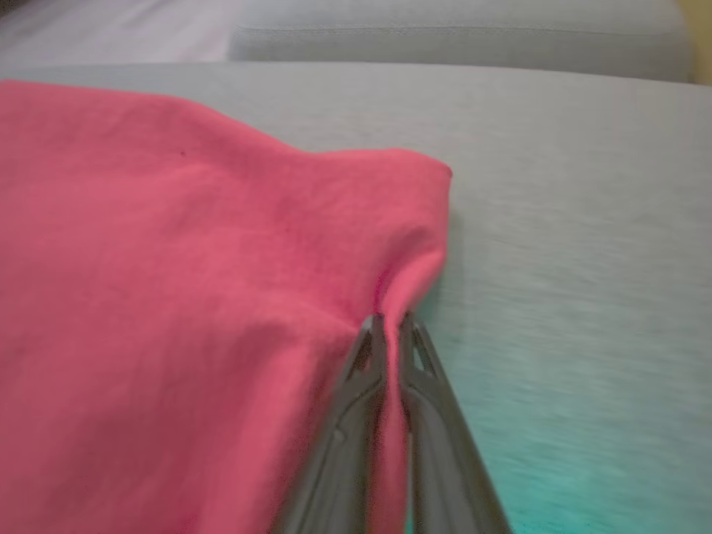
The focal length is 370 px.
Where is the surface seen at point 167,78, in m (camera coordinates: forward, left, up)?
(0.272, 0.129, 0.130)

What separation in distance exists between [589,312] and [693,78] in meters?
0.437

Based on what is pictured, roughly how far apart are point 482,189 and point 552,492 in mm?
110

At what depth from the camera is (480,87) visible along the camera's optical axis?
20.8 cm

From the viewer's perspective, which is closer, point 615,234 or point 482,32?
point 615,234

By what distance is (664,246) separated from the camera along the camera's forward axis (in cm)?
11.9

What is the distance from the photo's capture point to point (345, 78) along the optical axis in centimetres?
23.6

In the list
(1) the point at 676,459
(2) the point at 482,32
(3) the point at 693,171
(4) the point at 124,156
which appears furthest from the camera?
(2) the point at 482,32

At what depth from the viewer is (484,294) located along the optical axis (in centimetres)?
11.7

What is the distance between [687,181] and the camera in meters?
0.139

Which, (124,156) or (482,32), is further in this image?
(482,32)

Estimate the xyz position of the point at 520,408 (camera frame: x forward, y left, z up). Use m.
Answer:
(0.093, -0.045, -0.038)

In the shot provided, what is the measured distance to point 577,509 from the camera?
3.05 inches

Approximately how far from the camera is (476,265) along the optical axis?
0.124 m

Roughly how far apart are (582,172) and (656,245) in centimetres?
4.4

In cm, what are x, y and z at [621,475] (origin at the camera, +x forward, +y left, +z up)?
(8.0, -6.6, -5.1)

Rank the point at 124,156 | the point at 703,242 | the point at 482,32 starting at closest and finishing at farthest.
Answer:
the point at 703,242, the point at 124,156, the point at 482,32

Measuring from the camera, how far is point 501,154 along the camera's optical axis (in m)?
0.162

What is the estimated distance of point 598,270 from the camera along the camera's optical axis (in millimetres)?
117

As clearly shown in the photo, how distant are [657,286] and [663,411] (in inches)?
1.68

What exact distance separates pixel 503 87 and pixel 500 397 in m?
0.182

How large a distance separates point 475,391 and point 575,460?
0.097 feet

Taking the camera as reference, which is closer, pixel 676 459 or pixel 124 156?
pixel 676 459
